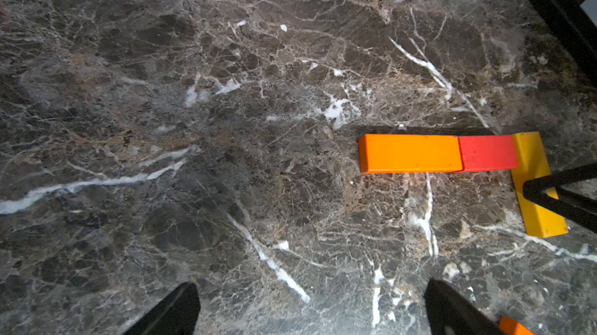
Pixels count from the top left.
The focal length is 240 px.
Along the approach direction, how far must the gripper still advance to reach the yellow bar seen at column 543, row 223? Answer in centimeters. 10.1 centimetres
The gripper tips — how far from the orange block seen at column 390, row 153? Answer in centimeters. 12.9 centimetres
Should the hand be moved left or right to match up with the yellow bar seen at column 543, row 223? right
